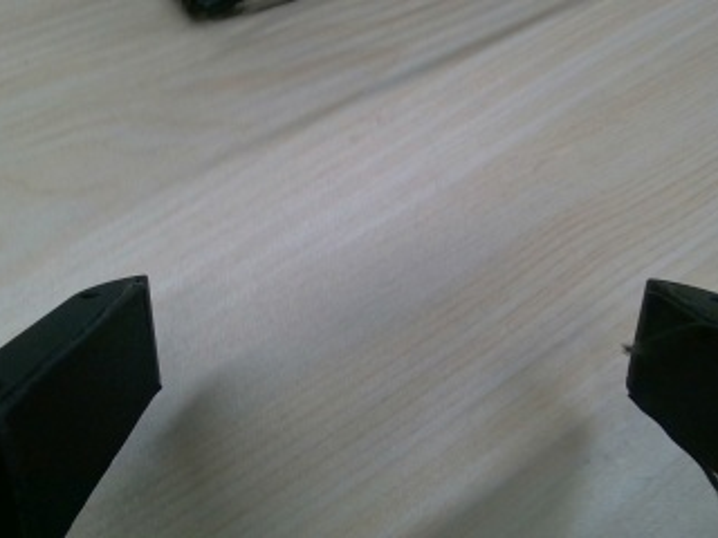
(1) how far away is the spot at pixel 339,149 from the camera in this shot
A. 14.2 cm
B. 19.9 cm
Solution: A.
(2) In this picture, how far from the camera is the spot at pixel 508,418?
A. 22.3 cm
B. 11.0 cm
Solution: B.
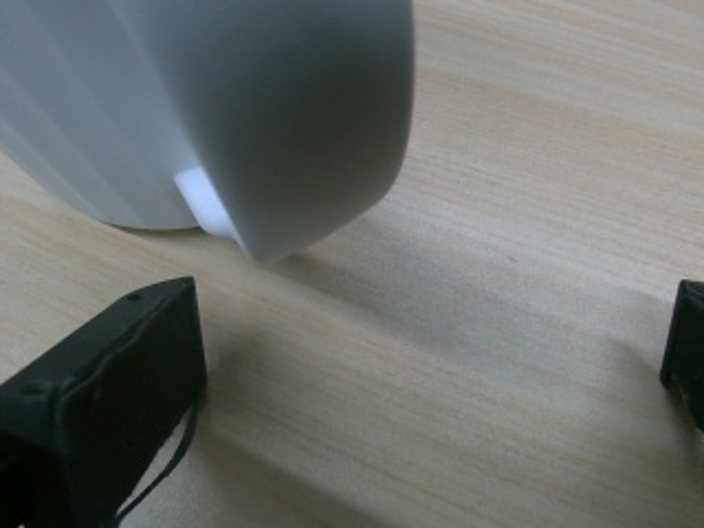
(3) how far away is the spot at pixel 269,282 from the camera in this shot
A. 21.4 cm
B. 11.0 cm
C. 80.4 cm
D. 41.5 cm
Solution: B.
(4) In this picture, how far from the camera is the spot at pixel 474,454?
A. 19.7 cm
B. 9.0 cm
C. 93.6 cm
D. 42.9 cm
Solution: B.
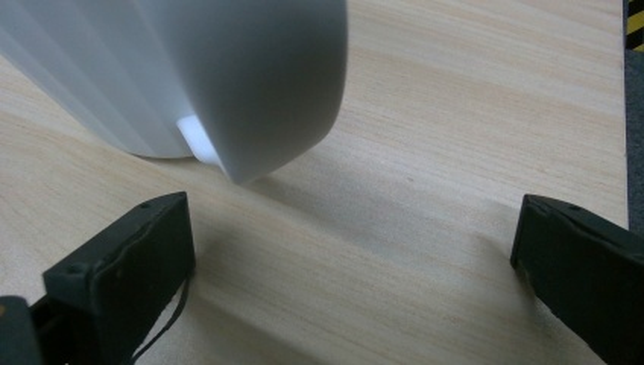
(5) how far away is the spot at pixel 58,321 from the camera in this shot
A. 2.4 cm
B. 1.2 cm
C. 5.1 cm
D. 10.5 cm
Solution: C.
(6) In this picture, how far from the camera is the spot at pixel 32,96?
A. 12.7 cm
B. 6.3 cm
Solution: A.
